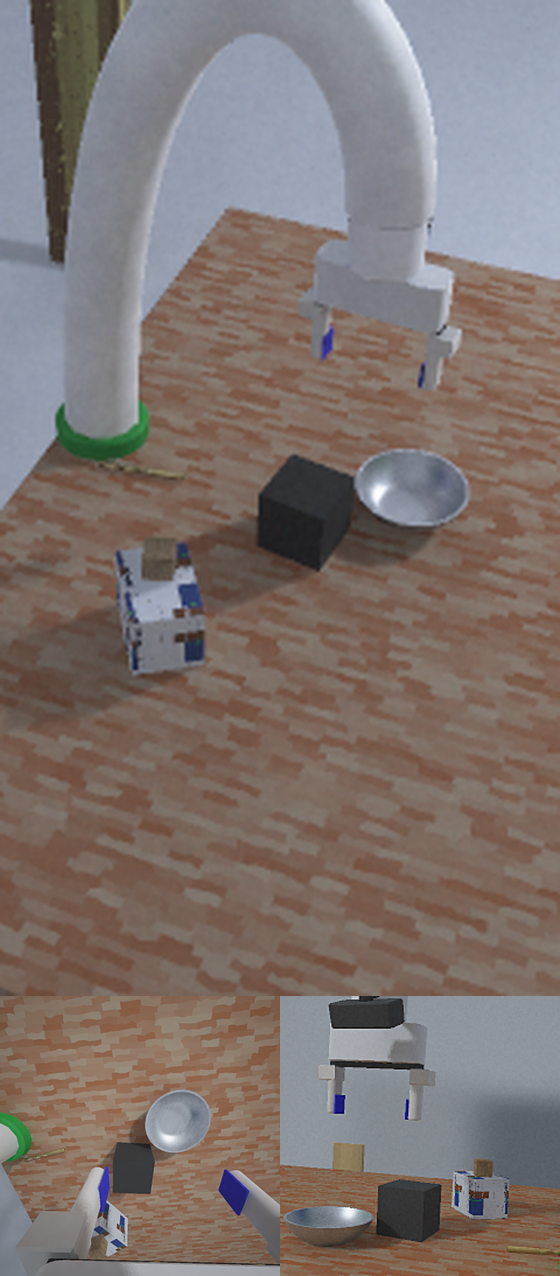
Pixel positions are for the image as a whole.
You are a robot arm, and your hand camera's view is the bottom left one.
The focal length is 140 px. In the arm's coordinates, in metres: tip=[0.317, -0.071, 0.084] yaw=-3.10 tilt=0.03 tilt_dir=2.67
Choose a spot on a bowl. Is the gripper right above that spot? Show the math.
Bowl: at (177, 1121)
Going straight down, the gripper lands at: (147, 1127)
Offset right in the image ≈ 0.057 m
Offset up in the image ≈ 0.004 m
Image right, in the arm's axes = (cos(yaw), sin(yaw)) = (cos(-3.10), sin(-3.10)) = (-0.999, -0.042)
Image up, in the arm's axes = (-sin(yaw), cos(yaw)) = (0.042, -0.999)
Move = offset right × image right + offset up × image up = 0.057 × (-0.999, -0.042) + 0.004 × (0.042, -0.999) = (-0.057, -0.006) m
New position = tip + move = (0.317, -0.071) + (-0.057, -0.006) = (0.260, -0.077) m
Distance to move = √((-0.057)² + (-0.006)²) = 0.057 m
Lined up (within 0.02 m)? 0.057 ≥ 0.02, so no
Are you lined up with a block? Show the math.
Block: at (132, 1168)
Going straight down, the gripper lands at: (147, 1127)
Offset right in the image ≈ -0.024 m
Offset up in the image ≈ -0.055 m
Image right, in the arm's axes = (cos(yaw), sin(yaw)) = (cos(-3.10), sin(-3.10)) = (-0.999, -0.042)
Image up, in the arm's axes = (-sin(yaw), cos(yaw)) = (0.042, -0.999)
Move = offset right × image right + offset up × image up = -0.024 × (-0.999, -0.042) + (-0.055) × (0.042, -0.999) = (0.022, 0.056) m
New position = tip + move = (0.317, -0.071) + (0.022, 0.056) = (0.339, -0.015) m
Distance to move = √(0.022² + 0.056²) = 0.060 m
Lined up (within 0.02 m)? 0.060 ≥ 0.02, so no
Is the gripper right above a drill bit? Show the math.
Drill bit: at (46, 1154)
Going straight down, the gripper lands at: (147, 1127)
Offset right in the image ≈ -0.190 m
Offset up in the image ≈ -0.065 m
Image right, in the arm's axes = (cos(yaw), sin(yaw)) = (cos(-3.10), sin(-3.10)) = (-0.999, -0.042)
Image up, in the arm's axes = (-sin(yaw), cos(yaw)) = (0.042, -0.999)
Move = offset right × image right + offset up × image up = -0.190 × (-0.999, -0.042) + (-0.065) × (0.042, -0.999) = (0.187, 0.073) m
New position = tip + move = (0.317, -0.071) + (0.187, 0.073) = (0.504, 0.002) m
Distance to move = √(0.187² + 0.073²) = 0.201 m
Lined up (within 0.02 m)? 0.201 ≥ 0.02, so no
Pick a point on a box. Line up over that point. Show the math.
Box: at (112, 1228)
Going straight down, the gripper lands at: (147, 1127)
Offset right in the image ≈ -0.063 m
Offset up in the image ≈ -0.211 m
Image right, in the arm's axes = (cos(yaw), sin(yaw)) = (cos(-3.10), sin(-3.10)) = (-0.999, -0.042)
Image up, in the arm's axes = (-sin(yaw), cos(yaw)) = (0.042, -0.999)
Move = offset right × image right + offset up × image up = -0.063 × (-0.999, -0.042) + (-0.211) × (0.042, -0.999) = (0.054, 0.213) m
New position = tip + move = (0.317, -0.071) + (0.054, 0.213) = (0.371, 0.142) m
Distance to move = √(0.054² + 0.213²) = 0.220 m
Lined up to begin with (within 0.02 m)? 0.220 ≥ 0.02, so no
